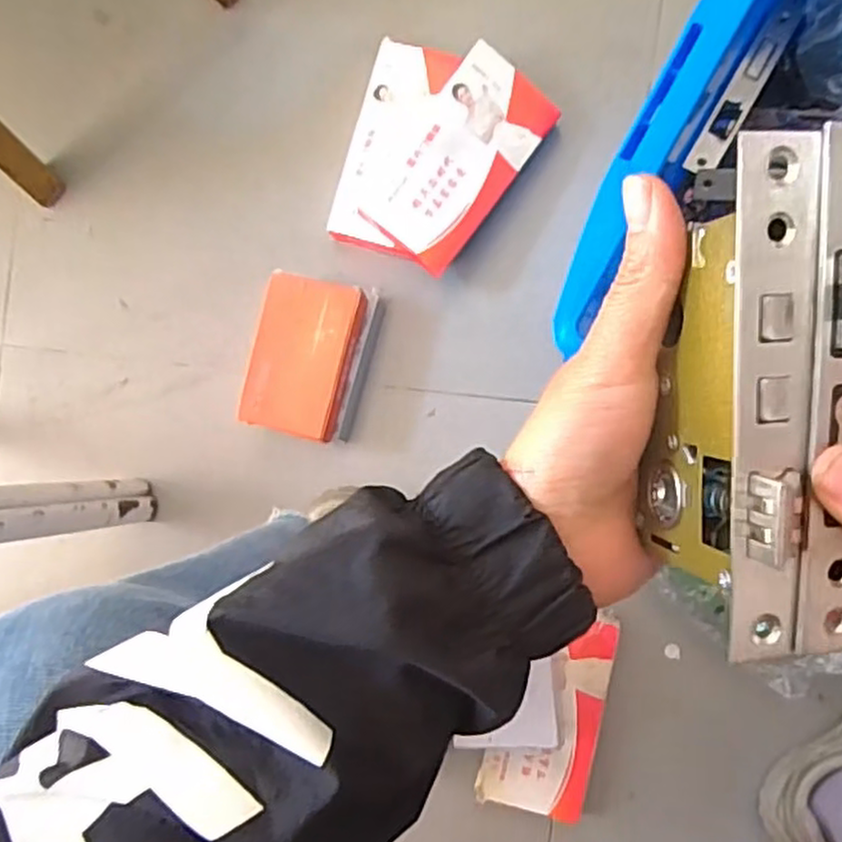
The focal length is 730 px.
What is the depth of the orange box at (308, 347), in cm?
65.0
